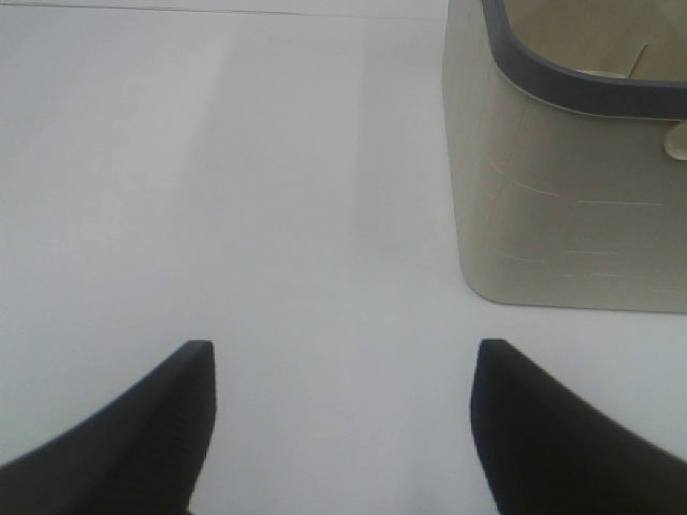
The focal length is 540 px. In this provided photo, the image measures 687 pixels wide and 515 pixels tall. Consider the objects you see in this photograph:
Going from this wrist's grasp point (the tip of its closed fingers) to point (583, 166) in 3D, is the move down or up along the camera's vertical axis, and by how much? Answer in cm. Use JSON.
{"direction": "up", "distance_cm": 7.0}

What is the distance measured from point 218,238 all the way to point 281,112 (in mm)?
174

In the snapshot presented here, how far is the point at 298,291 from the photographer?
1.370 feet

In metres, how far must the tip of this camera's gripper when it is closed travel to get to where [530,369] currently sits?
0.040

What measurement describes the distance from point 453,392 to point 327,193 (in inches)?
8.14

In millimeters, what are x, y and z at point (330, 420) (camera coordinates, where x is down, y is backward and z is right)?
(119, -355, -9)

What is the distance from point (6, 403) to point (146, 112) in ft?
1.017

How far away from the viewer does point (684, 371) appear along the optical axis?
14.87 inches

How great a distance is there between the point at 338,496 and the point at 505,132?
23.7cm

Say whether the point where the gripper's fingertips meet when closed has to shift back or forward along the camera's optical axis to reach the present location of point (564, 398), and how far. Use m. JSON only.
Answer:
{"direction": "back", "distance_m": 0.029}

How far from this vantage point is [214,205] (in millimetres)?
474

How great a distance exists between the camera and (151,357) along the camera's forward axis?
1.254 feet

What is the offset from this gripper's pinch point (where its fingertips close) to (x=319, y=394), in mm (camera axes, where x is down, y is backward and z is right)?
(74, -245, -17)

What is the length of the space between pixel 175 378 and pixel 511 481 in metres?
0.064

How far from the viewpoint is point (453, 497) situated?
326 mm

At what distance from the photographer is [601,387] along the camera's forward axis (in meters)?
0.370

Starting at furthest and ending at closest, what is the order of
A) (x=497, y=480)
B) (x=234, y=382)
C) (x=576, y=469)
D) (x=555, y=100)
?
(x=234, y=382) > (x=555, y=100) > (x=497, y=480) > (x=576, y=469)

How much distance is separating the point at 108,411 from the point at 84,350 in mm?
340

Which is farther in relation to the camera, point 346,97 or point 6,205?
point 346,97

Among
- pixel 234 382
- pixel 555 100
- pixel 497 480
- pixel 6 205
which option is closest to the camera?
pixel 497 480

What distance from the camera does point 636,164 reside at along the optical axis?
0.944ft

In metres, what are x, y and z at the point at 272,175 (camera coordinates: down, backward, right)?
(-0.059, -0.498, -0.066)

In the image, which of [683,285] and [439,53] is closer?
[683,285]

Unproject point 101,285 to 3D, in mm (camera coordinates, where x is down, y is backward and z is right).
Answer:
(37, -421, -188)

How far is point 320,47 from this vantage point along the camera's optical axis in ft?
2.081

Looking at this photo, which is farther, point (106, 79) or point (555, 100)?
point (106, 79)

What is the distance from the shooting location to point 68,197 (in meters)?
0.479
